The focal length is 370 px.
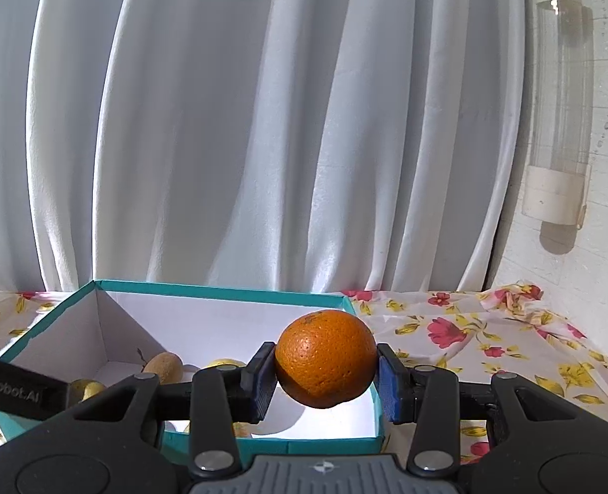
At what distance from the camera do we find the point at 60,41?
15.39 inches

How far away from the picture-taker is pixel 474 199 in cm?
63.2

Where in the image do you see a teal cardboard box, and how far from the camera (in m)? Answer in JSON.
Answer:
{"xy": [228, 295], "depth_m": 0.375}

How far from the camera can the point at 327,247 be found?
1.973 ft

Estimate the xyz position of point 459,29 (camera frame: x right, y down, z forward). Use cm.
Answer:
(25.1, -36.3, 49.9)

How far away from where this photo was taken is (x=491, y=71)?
1.844ft

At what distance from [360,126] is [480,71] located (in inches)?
10.38

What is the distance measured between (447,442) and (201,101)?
0.534 metres

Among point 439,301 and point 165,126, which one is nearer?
point 165,126

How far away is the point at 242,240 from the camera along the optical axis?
58.4 cm

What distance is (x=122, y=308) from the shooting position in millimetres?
378

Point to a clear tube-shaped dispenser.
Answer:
[560,102]

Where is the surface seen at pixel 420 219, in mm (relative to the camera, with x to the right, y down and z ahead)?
(196, -48, 609)

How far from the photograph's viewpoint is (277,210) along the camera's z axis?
22.41 inches

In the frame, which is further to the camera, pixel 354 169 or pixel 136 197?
pixel 354 169

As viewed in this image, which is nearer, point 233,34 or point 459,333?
point 233,34

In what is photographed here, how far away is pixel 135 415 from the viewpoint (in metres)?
0.067

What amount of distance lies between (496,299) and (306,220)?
347mm

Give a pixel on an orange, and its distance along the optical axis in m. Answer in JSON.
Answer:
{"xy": [324, 356], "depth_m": 0.109}

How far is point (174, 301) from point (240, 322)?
7.4 cm
